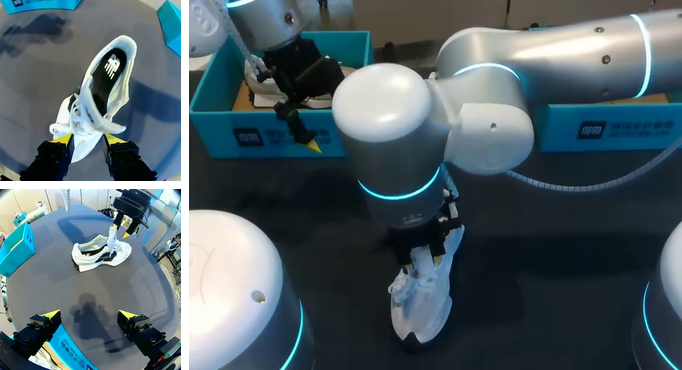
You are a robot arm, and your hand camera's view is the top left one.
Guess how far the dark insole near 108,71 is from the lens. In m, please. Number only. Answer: 0.22
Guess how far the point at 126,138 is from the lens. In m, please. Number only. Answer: 0.25
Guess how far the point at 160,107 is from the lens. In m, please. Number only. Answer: 0.27
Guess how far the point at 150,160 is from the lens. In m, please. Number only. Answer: 0.24
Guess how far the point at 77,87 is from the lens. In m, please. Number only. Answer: 0.25
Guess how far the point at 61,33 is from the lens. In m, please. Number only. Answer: 0.26
